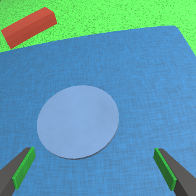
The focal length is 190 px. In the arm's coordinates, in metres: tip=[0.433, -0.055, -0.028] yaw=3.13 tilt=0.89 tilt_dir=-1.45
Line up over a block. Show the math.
Block: at (28, 27)
Where the gripper would land, going straight down: (106, 177)
Gap right in the picture ≈ -0.122 m
Gap up in the picture ≈ 0.232 m
Picture right, in the arm's axes = (cos(yaw), sin(yaw)) = (cos(3.13), sin(3.13)) = (-1.000, 0.012)
Picture up, in the arm's axes = (-sin(yaw), cos(yaw)) = (-0.012, -1.000)
Move = gap right × picture right + gap up × picture up = -0.122 × (-1.000, 0.012) + 0.232 × (-0.012, -1.000) = (0.119, -0.233) m
Target = tip + move = (0.433, -0.055) + (0.119, -0.233) = (0.552, -0.288) m
Length of the move = √(0.119² + (-0.233)²) = 0.262 m
Already lined up (within 0.02 m)? 0.262 ≥ 0.02, so no
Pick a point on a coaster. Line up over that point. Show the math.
Coaster: at (78, 122)
Where the gripper would land, going straight down: (106, 177)
Gap right in the picture ≈ -0.027 m
Gap up in the picture ≈ 0.056 m
Picture right, in the arm's axes = (cos(yaw), sin(yaw)) = (cos(3.13), sin(3.13)) = (-1.000, 0.012)
Picture up, in the arm's axes = (-sin(yaw), cos(yaw)) = (-0.012, -1.000)
Move = gap right × picture right + gap up × picture up = -0.027 × (-1.000, 0.012) + 0.056 × (-0.012, -1.000) = (0.026, -0.056) m
Target = tip + move = (0.433, -0.055) + (0.026, -0.056) = (0.459, -0.111) m
Length of the move = √(0.026² + (-0.056)²) = 0.062 m
Already lined up (within 0.02 m)? 0.062 ≥ 0.02, so no
